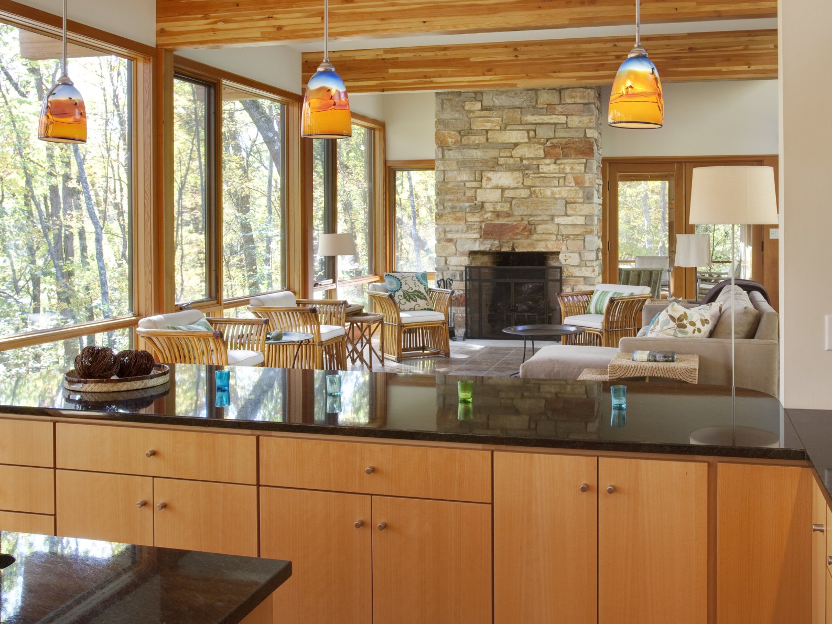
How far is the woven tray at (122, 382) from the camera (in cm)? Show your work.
Edges: (62, 384), (169, 376)
Actual size ~ 37.6 cm
Size in pixels = sqrt((169 - 62)**2 + (384 - 376)**2) = 107 px
Focal length ~ 780 px
Depth = focal length * actual size / size in pixels = 780 * 37.6 / 107 = 274.1 cm
